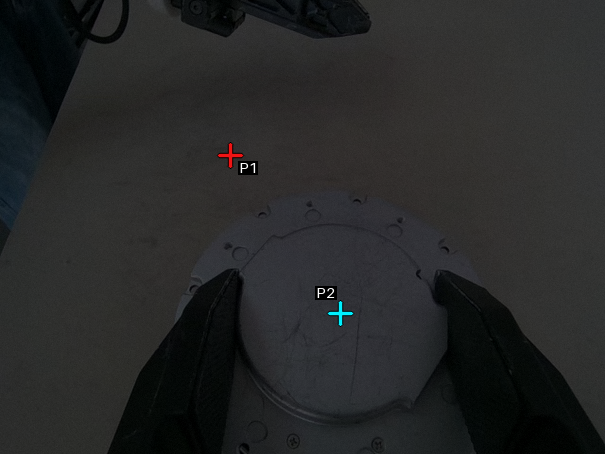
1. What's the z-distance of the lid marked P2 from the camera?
98 millimetres
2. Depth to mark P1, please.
198 millimetres
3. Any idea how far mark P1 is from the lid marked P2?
126 millimetres
